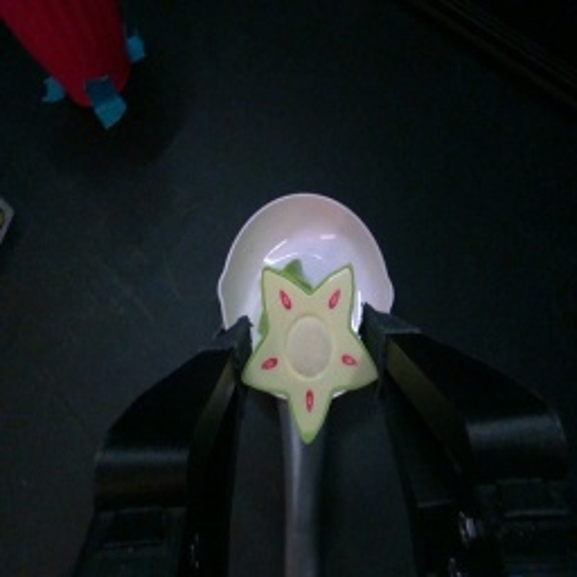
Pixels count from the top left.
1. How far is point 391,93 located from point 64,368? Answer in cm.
Looks like 32.1 centimetres.
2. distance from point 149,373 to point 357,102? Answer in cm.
It comes to 24.7 centimetres.
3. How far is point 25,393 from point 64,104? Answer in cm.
I'd say 19.6 centimetres.
